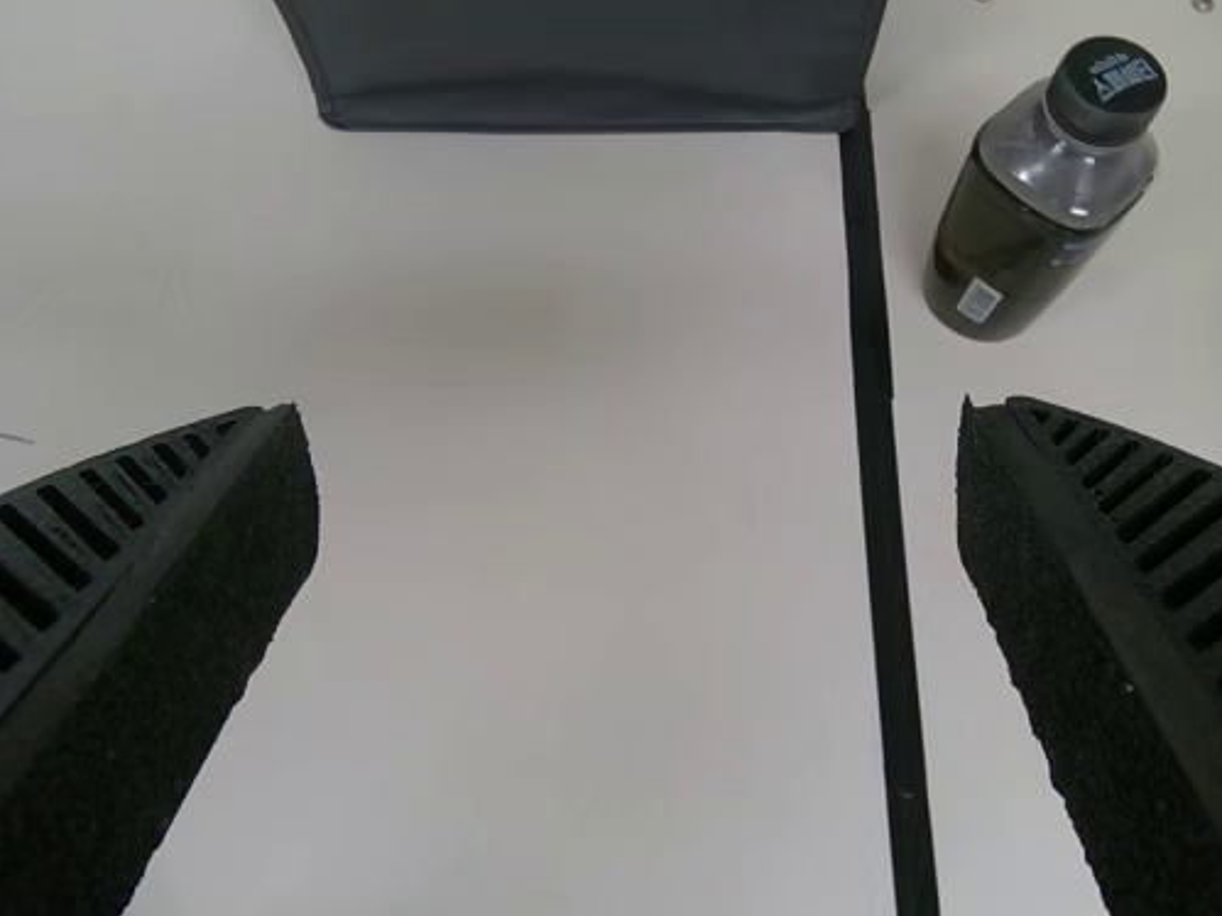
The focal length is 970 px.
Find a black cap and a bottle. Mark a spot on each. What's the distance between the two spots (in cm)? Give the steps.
Black cap: pixel (1108, 84), depth ≈ 34.9 cm
Bottle: pixel (1059, 165), depth ≈ 37.0 cm
Offset across the image ≈ 2.7 cm
Depth offset = 37.0 - 34.9 = 2.1 cm
Distance = √(offset across the image² + depth offset²) = √(2.7² + 2.1²) = 3.4 cm
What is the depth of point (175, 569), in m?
0.08
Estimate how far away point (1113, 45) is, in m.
0.36
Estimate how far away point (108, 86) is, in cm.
53.2
